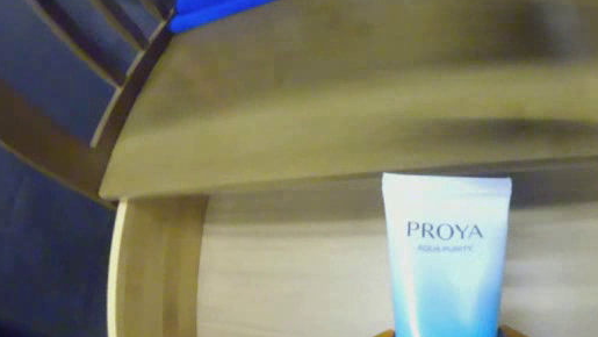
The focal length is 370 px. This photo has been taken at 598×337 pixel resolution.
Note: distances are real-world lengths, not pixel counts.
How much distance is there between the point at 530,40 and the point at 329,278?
23.6 cm

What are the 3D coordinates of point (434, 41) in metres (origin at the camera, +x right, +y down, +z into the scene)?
(0.073, -0.086, 0.197)

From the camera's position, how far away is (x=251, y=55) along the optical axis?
26.4 cm

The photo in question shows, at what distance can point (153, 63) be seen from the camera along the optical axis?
0.332 metres

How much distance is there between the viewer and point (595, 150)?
0.125 meters

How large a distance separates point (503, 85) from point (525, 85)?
0.011 m

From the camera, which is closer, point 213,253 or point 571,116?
point 571,116

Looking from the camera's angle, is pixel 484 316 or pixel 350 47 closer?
pixel 484 316

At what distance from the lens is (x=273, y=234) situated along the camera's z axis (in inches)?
12.56

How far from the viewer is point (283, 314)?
28.2cm

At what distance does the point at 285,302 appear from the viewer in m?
0.286

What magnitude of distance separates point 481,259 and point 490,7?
0.187m

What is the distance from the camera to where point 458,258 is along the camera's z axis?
0.105 m

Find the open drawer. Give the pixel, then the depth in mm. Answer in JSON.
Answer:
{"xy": [163, 310], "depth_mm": 286}

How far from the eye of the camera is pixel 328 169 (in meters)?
0.180

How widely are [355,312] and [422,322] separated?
0.160 metres

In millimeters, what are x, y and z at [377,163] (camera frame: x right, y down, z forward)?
(36, -3, 170)

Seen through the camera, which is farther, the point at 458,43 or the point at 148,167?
the point at 148,167
